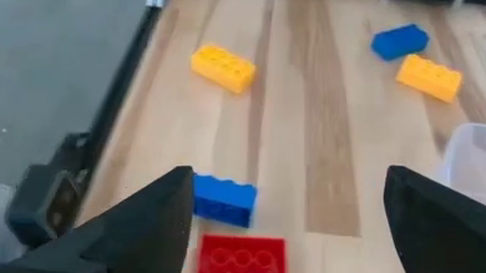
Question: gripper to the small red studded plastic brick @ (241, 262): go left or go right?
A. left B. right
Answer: A

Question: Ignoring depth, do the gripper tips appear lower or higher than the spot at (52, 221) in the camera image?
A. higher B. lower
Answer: A

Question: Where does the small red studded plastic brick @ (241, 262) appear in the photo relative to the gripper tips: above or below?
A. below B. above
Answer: A

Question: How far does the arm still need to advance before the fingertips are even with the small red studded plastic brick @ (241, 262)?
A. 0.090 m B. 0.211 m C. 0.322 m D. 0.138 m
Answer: D

